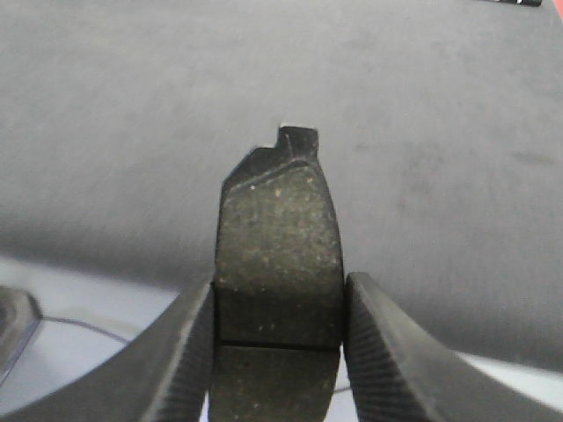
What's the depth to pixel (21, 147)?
Judging by eye, pixel (21, 147) is 17.4 in from the camera.
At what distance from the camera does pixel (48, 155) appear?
Looking through the camera, pixel (48, 155) is about 17.1 in away.
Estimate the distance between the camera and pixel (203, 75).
The z-distance from the camera to pixel (203, 75) is 20.9 in.
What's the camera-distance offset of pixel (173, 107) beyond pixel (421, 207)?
In this image, pixel (173, 107) is behind pixel (421, 207) by roughly 3.0 in.
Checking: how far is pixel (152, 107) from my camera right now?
Pixel (152, 107) sits 19.2 in from the camera.
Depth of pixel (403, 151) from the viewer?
The camera is separated from pixel (403, 151) by 18.3 in.
